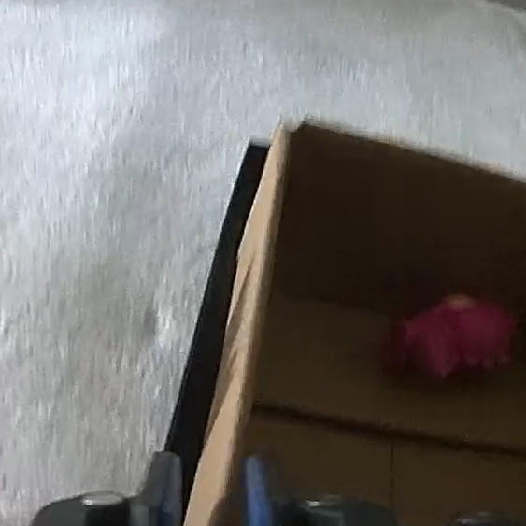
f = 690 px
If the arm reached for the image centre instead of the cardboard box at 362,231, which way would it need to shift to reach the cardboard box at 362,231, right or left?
right
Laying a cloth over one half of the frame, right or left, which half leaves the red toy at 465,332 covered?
right
